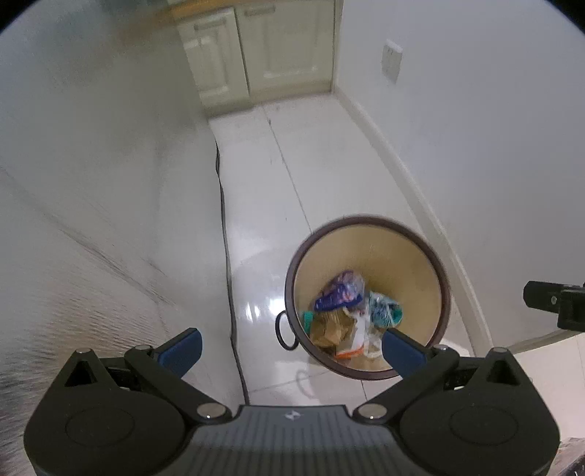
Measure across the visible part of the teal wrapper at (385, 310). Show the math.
Real size ≈ 6.9 cm
Edge pixels: (368, 310), (402, 310)
Apparent size = 402 - 368 = 34 px
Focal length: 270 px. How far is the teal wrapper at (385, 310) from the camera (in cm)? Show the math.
Depth = focal length * real size / apparent size = 270 * 6.9 / 34 = 54.8 cm
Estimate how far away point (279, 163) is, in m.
0.820
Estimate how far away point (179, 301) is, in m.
0.334
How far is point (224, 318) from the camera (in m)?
0.529
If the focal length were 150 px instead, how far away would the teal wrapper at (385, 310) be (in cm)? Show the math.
Depth = focal length * real size / apparent size = 150 * 6.9 / 34 = 30.4 cm
